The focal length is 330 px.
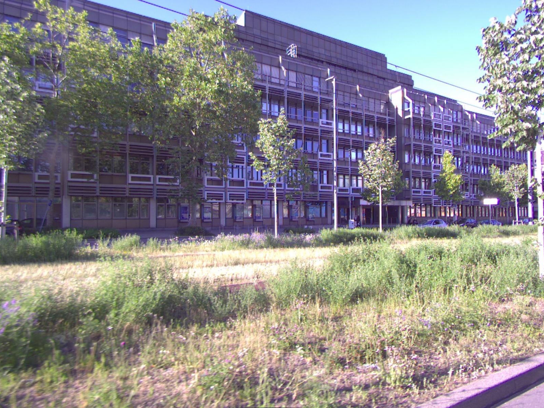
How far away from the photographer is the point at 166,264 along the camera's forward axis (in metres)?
8.35

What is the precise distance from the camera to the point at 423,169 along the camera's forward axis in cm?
5285

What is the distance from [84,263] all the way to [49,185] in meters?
22.0

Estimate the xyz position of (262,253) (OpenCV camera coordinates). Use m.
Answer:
(-0.26, 1.37, 9.57)

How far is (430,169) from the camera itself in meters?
53.9

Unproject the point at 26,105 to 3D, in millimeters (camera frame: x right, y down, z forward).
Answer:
(-8230, -3149, 11322)

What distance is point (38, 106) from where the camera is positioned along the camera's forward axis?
11975 mm

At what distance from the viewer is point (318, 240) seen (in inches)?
570

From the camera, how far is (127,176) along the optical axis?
32.3 m

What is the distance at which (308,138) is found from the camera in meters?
44.0

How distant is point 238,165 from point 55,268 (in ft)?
106

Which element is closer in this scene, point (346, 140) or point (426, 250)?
point (426, 250)

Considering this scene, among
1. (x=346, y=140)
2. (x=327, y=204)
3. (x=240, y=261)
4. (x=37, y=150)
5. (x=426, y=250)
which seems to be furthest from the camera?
(x=346, y=140)

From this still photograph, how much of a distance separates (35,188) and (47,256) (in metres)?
27.4

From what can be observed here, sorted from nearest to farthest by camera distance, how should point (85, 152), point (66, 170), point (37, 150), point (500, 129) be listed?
point (500, 129) → point (37, 150) → point (85, 152) → point (66, 170)

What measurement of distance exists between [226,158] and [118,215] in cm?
1227

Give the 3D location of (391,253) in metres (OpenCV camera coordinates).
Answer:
(2.39, 0.96, 6.66)

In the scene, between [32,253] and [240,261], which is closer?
[240,261]

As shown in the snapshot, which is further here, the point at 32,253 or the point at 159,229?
the point at 159,229

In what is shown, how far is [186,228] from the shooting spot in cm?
2943

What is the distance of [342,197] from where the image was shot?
151ft

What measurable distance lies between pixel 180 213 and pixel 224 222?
493 cm

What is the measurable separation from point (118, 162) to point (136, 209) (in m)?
9.31
